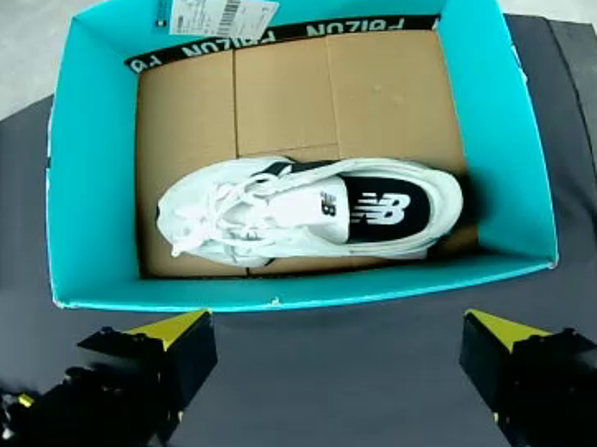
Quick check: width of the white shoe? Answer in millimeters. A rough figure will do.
77

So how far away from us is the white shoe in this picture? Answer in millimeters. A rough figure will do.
289

